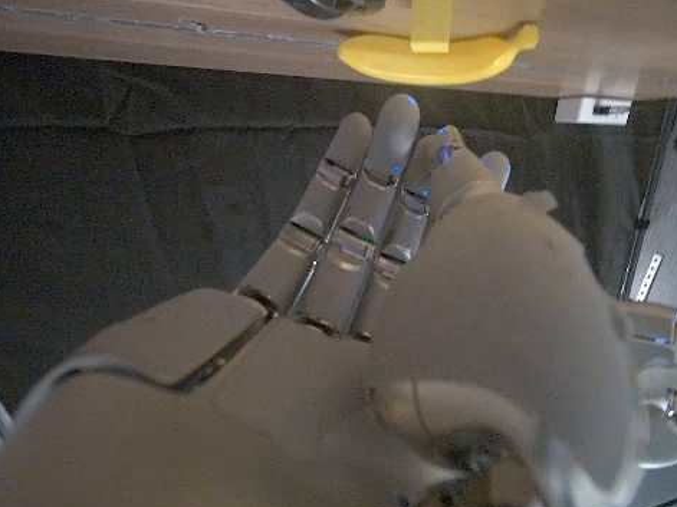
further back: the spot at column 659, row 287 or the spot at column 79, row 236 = The spot at column 659, row 287
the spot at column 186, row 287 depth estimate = 0.71 metres
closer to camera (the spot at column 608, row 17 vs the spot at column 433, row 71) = The spot at column 608, row 17
